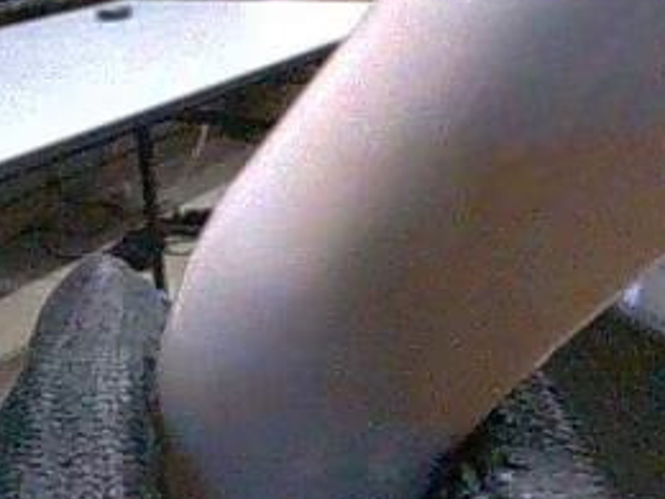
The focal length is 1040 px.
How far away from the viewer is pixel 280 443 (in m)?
0.069

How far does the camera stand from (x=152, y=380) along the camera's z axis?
79 millimetres

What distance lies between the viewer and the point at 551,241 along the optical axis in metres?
0.063

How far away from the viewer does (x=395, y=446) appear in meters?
0.069

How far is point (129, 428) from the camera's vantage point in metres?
0.071

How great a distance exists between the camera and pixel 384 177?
2.51 inches

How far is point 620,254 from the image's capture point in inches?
2.55

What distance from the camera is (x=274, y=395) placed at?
2.70 inches

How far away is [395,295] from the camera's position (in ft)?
0.214
